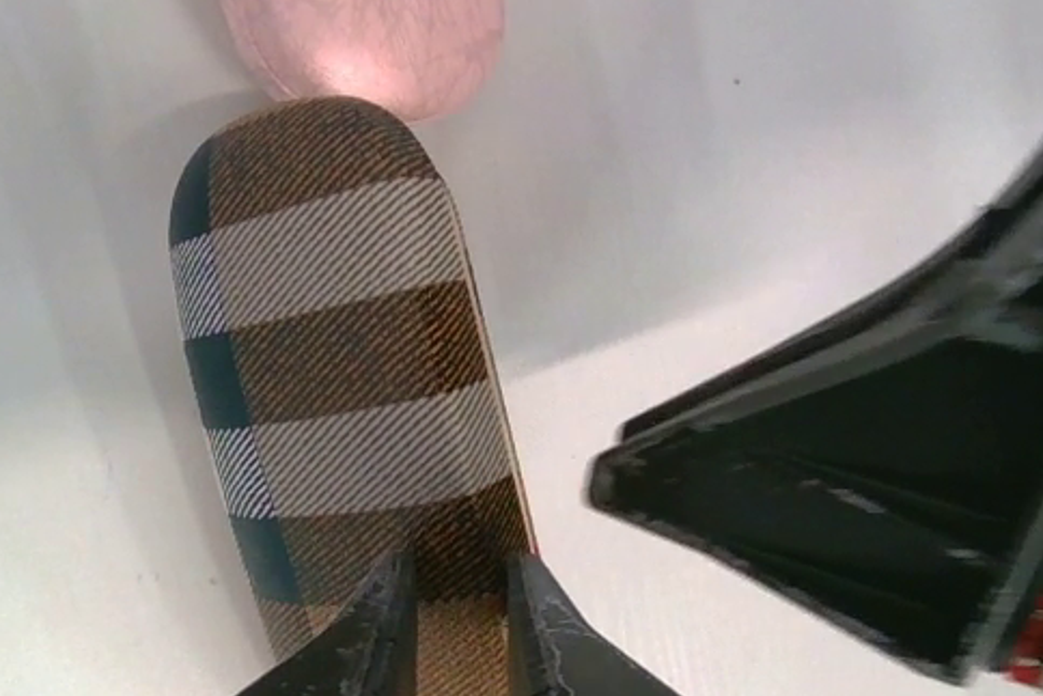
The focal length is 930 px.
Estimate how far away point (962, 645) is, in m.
0.164
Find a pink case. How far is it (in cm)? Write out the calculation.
Position in the image: (367, 18)
Edges: (231, 31), (501, 31)
Apparent size = 501 - 231 = 270 px
Real size ~ 5.7 cm
Depth = focal length * real size / apparent size = 930 * 5.7 / 270 = 19.6 cm
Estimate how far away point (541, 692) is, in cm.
9.0
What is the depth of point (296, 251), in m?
0.142
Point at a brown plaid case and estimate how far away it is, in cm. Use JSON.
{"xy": [322, 270], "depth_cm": 14.1}
